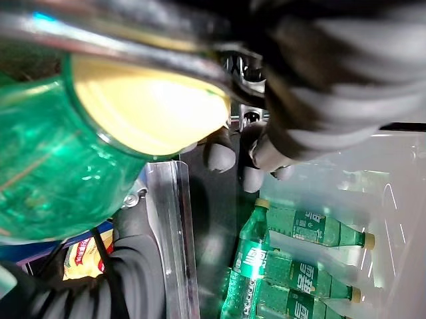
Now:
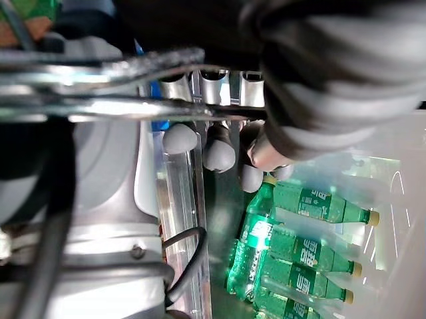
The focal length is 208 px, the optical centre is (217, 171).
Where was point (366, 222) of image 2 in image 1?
[362, 245]
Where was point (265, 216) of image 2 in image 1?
[259, 242]
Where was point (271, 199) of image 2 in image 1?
[264, 222]
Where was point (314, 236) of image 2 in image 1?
[310, 259]
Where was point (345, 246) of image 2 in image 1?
[343, 270]
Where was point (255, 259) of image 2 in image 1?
[249, 290]
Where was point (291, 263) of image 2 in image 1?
[288, 289]
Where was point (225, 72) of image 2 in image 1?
hidden
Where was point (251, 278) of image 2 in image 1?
[246, 311]
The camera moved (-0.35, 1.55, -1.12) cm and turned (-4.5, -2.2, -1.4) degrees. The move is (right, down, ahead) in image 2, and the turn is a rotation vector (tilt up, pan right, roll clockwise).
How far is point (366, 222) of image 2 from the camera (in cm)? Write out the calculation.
Same point in image 1: (362, 245)
Lens distortion: small
With the camera's turn undone = (362, 245) rotated by (4.5, 2.2, 1.4) degrees = (369, 232)
Shift in y = 232 - 222 = 10 px
Pixels from centre = 232 - 171 = 61 px
Depth = (focal length * move down - pixels from centre * move ahead) / shift = (208 * 1.55 - 61 * (-1.12)) / 10 = (322.4 - (-68.32)) / 10 = 390.72 / 10 = 39.1 cm
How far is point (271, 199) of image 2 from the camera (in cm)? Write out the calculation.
Same point in image 1: (264, 222)
Lens distortion: small
With the camera's turn undone = (264, 222) rotated by (4.5, 2.2, 1.4) degrees = (271, 207)
Shift in y = 207 - 199 = 8 px, too small to triangulate
Depth ~ 43.6 cm
